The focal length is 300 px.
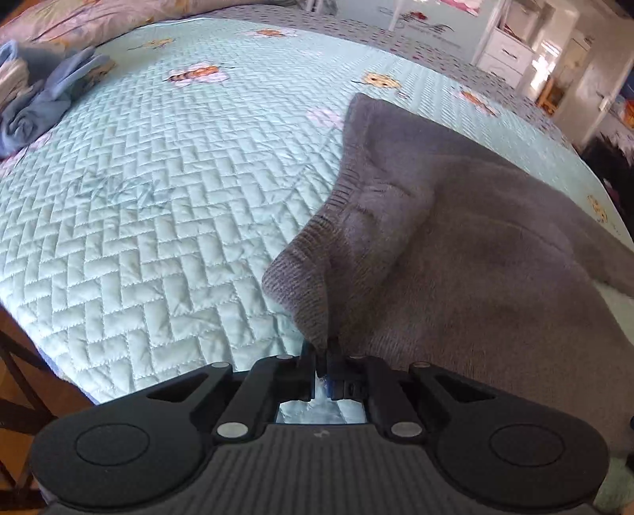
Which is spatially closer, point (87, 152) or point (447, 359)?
point (447, 359)

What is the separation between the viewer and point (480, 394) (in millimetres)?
74

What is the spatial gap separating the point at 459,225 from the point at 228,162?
0.211m

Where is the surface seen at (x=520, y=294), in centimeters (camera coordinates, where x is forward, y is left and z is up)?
(18.1, -14.4, -1.5)

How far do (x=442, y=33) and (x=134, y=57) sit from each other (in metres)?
2.192

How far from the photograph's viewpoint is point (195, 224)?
197 mm

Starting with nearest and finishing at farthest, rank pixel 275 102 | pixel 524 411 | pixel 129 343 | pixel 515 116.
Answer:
pixel 524 411 → pixel 129 343 → pixel 275 102 → pixel 515 116

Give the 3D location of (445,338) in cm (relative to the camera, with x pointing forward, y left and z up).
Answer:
(15.4, -6.9, -3.6)

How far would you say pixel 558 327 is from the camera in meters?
0.172

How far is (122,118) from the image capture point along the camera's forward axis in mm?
258

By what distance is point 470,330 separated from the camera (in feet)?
0.524

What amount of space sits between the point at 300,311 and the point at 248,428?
8.2 centimetres

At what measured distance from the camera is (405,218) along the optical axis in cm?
22.1

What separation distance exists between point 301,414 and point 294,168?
0.204 m

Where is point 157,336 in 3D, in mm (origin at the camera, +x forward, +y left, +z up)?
(149, 94, -35)

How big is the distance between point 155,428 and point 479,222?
0.274m

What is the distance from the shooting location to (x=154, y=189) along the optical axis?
207 millimetres

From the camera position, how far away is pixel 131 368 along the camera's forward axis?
0.135m

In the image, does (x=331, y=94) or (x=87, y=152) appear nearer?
(x=87, y=152)

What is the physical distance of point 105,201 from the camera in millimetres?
190

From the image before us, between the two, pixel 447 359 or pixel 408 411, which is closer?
pixel 408 411

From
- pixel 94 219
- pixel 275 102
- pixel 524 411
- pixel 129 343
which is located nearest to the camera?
pixel 524 411

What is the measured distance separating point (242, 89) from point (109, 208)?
0.826ft
